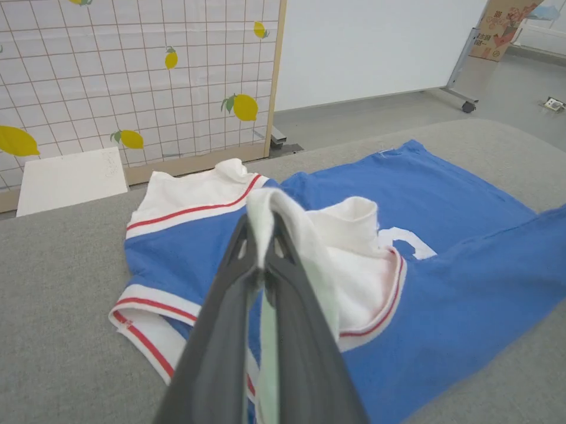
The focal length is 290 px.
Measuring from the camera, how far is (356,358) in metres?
0.206

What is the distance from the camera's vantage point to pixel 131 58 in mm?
564

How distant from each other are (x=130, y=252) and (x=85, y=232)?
6.2cm

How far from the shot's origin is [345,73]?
1.098m

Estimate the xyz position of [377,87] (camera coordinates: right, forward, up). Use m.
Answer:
(0.386, 1.230, 0.517)

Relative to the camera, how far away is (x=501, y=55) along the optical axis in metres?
2.134

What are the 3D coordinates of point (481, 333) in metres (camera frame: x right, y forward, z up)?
(0.156, 0.246, -0.095)

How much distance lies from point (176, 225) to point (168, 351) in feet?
0.357

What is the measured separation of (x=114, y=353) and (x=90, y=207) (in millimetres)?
166

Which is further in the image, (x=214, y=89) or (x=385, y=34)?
(x=385, y=34)

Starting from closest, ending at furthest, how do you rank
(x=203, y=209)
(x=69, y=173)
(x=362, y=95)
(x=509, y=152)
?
(x=203, y=209)
(x=509, y=152)
(x=69, y=173)
(x=362, y=95)

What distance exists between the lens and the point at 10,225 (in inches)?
9.95

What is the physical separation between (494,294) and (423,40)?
1236mm

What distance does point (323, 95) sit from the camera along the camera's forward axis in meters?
1.111

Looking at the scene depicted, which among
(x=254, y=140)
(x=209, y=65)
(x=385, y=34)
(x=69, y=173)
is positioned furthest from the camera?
(x=385, y=34)

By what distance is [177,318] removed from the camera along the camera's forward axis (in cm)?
20.5

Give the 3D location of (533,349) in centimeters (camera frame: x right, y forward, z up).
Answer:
(20.4, 25.6, -11.3)

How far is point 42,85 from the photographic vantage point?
0.509m

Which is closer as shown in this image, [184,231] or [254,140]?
[184,231]

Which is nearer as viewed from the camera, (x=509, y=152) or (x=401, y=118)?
(x=509, y=152)

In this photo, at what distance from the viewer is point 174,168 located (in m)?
0.793

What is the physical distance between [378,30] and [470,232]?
0.986 metres

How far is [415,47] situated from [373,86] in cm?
21.3
